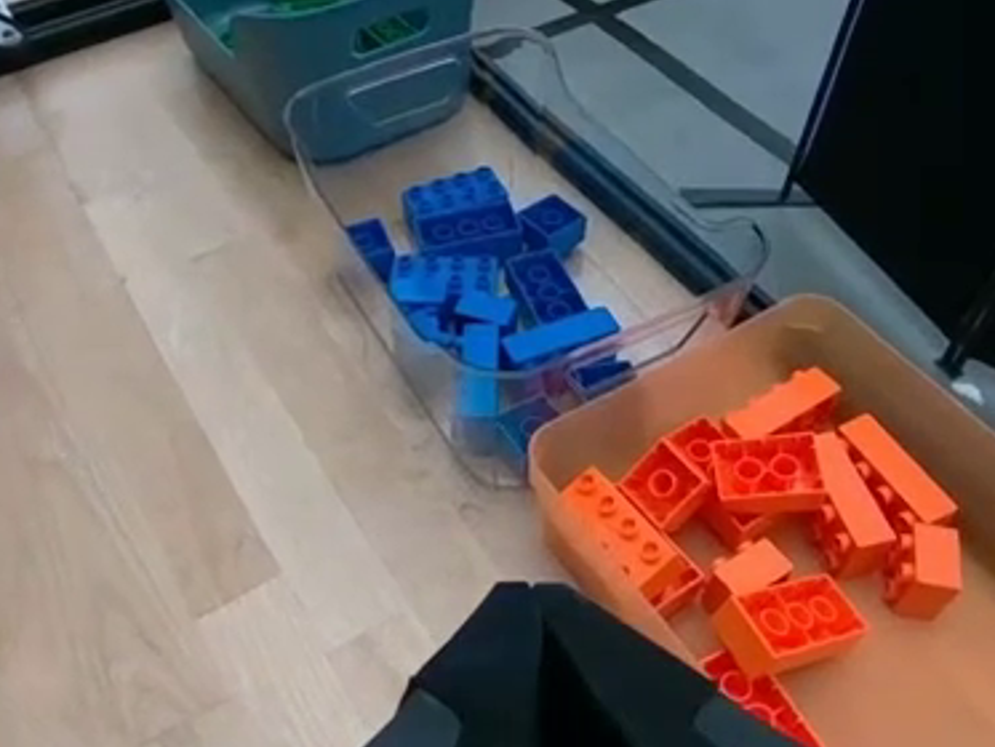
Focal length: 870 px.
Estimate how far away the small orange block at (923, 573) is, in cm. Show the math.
True span ≈ 4.2 cm
Endpoints: (920, 618), (928, 528)
Span in pixels = √((928 − 920)² + (618 − 528)²) = 90 px
Distance from the camera = focal length × true span ÷ span in pixels = 870 × 4.2 ÷ 90 = 40.6 cm
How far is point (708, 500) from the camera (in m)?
0.41
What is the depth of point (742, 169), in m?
1.91
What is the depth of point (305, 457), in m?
0.48
